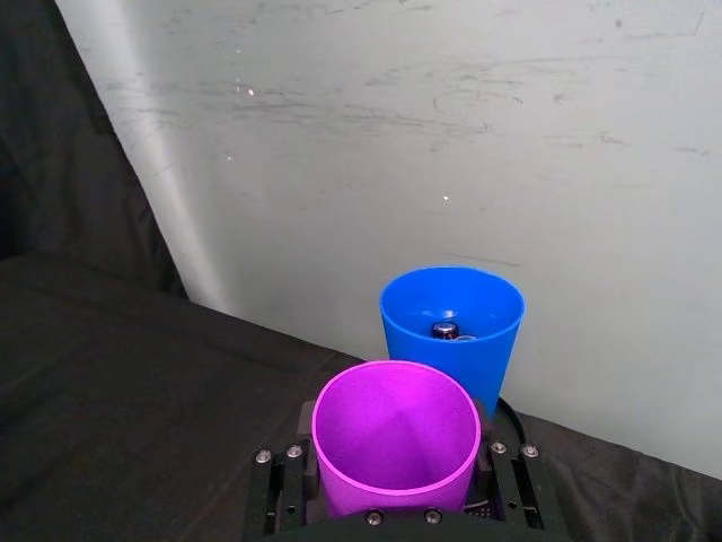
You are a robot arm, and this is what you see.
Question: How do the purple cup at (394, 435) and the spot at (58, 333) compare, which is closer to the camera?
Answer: The purple cup at (394, 435) is nearer the lens.

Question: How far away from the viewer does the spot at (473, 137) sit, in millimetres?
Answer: It's roughly 551mm from the lens.

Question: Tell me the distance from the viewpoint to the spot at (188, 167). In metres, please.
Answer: The camera is 0.849m from the spot at (188, 167).

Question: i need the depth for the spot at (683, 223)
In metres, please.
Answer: Roughly 0.485m.

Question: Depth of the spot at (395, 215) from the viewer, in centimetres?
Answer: It's about 67.0cm away.

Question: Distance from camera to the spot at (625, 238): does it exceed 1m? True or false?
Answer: False.

